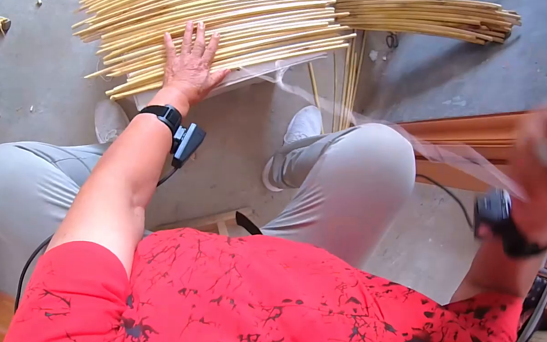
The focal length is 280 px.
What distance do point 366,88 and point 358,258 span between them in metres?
0.65

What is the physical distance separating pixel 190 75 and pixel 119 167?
0.754 feet

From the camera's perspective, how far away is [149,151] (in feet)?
1.04

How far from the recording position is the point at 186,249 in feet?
0.76

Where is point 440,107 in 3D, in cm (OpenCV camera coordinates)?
(38.8, -12.9, 54.6)

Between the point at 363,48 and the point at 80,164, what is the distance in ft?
2.94

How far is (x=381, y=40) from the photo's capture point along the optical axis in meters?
0.89

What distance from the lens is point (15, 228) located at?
8.95 inches

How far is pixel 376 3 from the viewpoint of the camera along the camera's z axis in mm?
644

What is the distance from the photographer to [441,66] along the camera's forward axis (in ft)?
1.96

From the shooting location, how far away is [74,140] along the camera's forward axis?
1.963 feet

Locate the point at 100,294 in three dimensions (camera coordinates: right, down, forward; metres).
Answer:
(-0.117, 0.093, 0.157)

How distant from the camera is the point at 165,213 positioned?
71.8cm

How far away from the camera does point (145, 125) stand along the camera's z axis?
335 millimetres

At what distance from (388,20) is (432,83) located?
0.21 meters

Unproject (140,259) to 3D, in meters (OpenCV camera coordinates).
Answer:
(-0.114, 0.082, 0.220)

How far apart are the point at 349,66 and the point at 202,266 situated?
32.14 inches

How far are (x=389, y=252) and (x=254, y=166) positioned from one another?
0.67 meters
